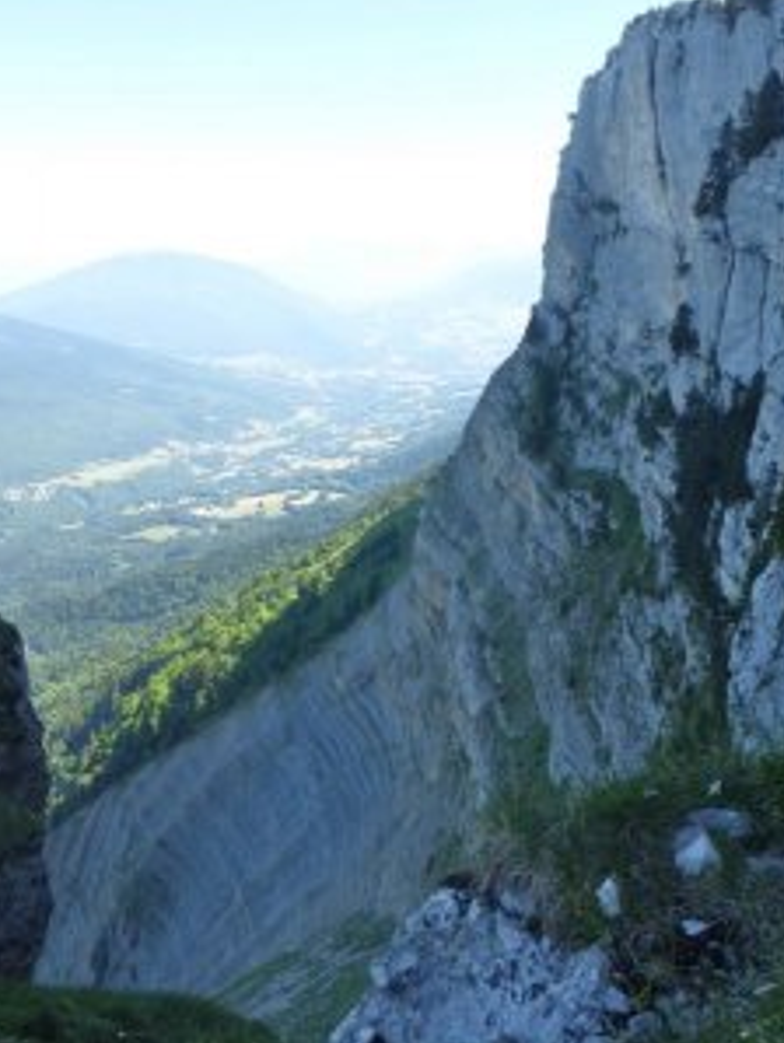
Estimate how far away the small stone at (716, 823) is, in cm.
678.5
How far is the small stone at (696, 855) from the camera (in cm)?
648.8
